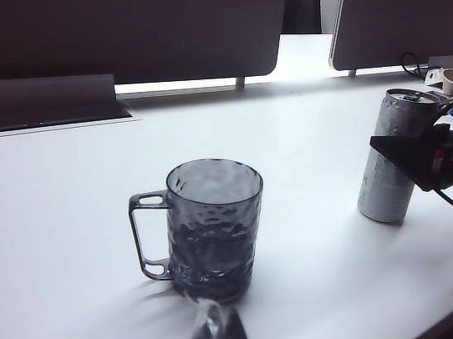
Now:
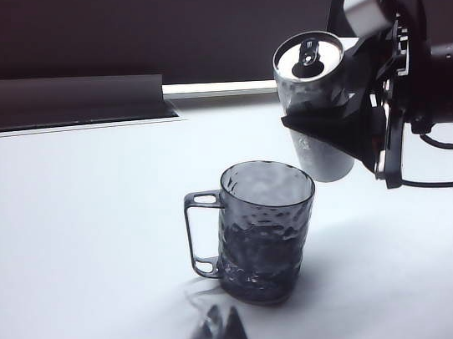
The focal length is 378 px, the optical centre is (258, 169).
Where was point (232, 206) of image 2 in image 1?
[179, 206]
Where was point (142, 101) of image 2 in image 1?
[93, 102]
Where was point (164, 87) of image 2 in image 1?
[116, 87]
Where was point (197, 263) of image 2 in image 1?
[147, 266]
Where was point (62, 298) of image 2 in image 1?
[3, 310]
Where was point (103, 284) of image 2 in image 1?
[48, 293]
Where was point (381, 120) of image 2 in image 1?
moved
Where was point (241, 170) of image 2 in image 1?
[190, 169]
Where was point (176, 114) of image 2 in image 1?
[130, 114]
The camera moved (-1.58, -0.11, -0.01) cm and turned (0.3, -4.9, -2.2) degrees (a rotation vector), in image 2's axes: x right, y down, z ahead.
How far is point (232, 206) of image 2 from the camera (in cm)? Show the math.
Match in image 1: (179, 206)
Lens distortion: small
Without the rotation = (179, 206) rotated by (-0.3, 4.9, 2.2) degrees = (211, 205)
Disparity in x = 211 - 232 = -21 px
Pixels from centre = 211 - 258 = -47 px
Depth = (focal length * move right - pixels from centre * move ahead) / disparity = (378 * (-1.58) - (-47) * (-0.01)) / (-21) = (-597.24 - 0.47) / (-21) = -597.71 / (-21) = 28.5 cm
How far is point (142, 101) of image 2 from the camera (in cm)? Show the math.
Match in image 1: (93, 102)
Lens distortion: small
Without the rotation = (93, 102) rotated by (-0.3, 4.9, 2.2) degrees = (133, 101)
Disparity in x = 133 - 142 = -9 px, too small to triangulate
Estimated depth ~ 71.4 cm
